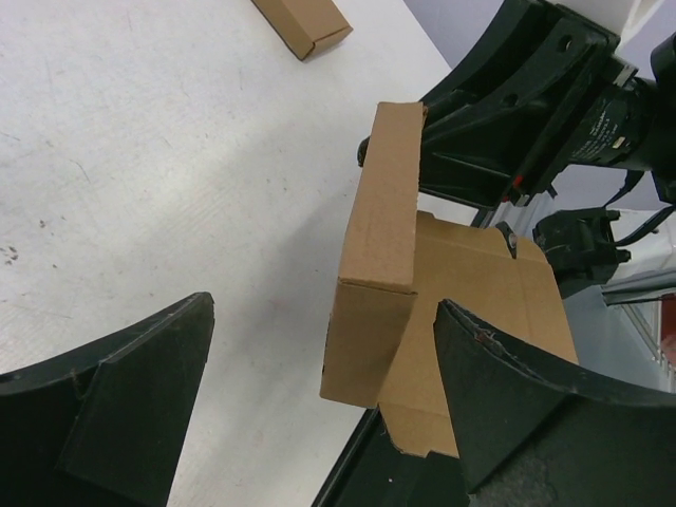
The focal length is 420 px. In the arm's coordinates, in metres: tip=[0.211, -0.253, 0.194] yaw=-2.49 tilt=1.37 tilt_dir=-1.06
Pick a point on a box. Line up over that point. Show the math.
Box: pixel (407, 259)
Going straight down, the gripper lands at: (321, 305)
Error right in the picture ≈ 0.013 m
Error up in the picture ≈ 0.010 m
Picture right, in the arm's axes = (cos(yaw), sin(yaw)) = (cos(-2.49), sin(-2.49)) = (-0.795, -0.606)
Picture up, in the arm's axes = (-sin(yaw), cos(yaw)) = (0.606, -0.795)
Move = error right × picture right + error up × picture up = 0.013 × (-0.795, -0.606) + 0.010 × (0.606, -0.795) = (-0.004, -0.016) m
Target = tip + move = (0.211, -0.253) + (-0.004, -0.016) = (0.207, -0.269) m
Distance to move = √((-0.004)² + (-0.016)²) = 0.016 m
Already lined up (within 0.02 m)? 0.016 < 0.02, so yes
